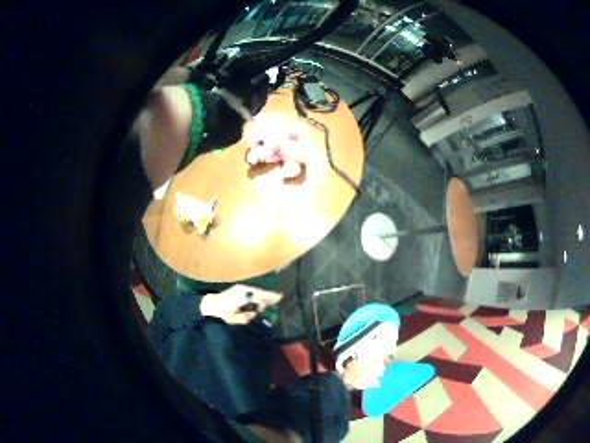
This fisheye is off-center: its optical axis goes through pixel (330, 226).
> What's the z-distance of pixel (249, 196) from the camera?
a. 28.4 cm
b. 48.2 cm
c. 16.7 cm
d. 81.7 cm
a
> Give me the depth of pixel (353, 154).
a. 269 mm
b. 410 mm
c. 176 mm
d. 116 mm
b
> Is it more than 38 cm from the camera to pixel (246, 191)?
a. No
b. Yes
a
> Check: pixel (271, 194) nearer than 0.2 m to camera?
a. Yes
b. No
b
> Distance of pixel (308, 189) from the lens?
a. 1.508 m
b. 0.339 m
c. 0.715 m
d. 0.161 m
b
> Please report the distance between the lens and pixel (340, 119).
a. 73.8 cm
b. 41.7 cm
b
